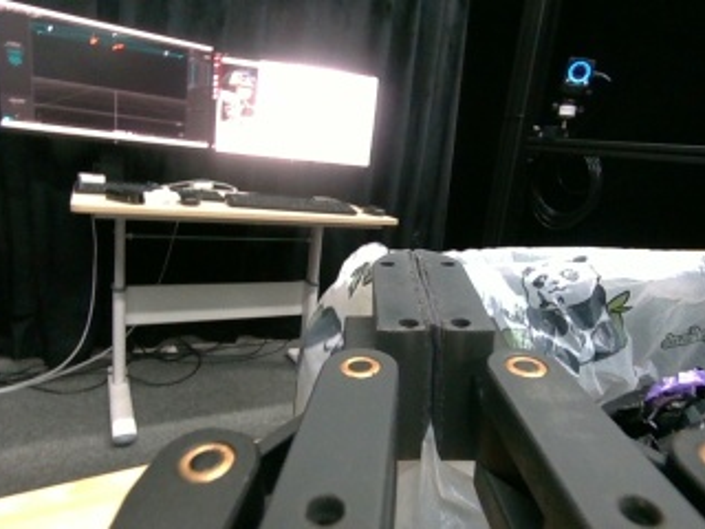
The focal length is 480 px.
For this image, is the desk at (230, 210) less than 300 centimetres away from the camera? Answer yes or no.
Yes
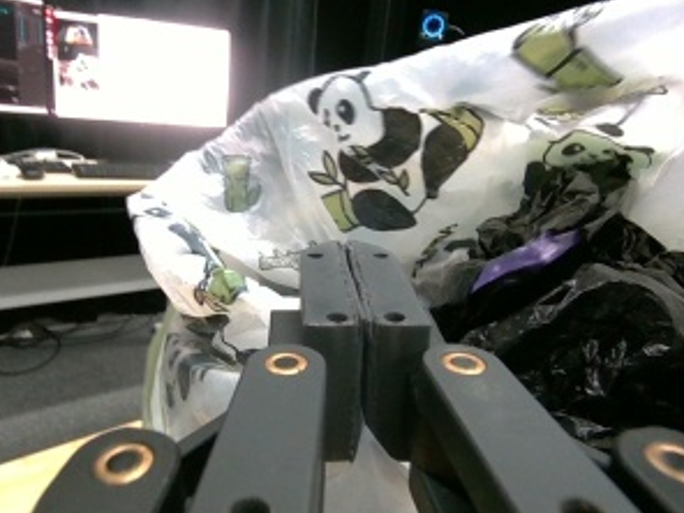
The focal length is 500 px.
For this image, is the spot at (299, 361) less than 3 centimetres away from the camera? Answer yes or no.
No
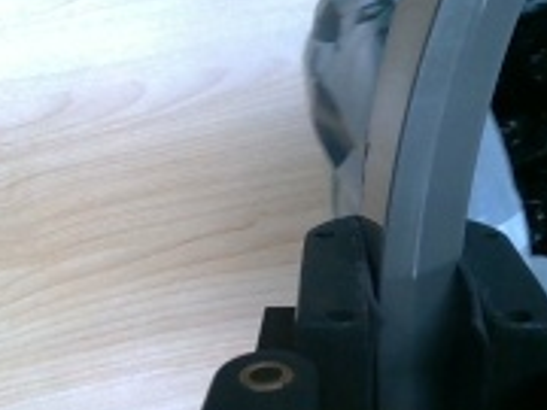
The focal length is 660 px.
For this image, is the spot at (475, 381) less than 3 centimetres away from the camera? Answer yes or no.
No
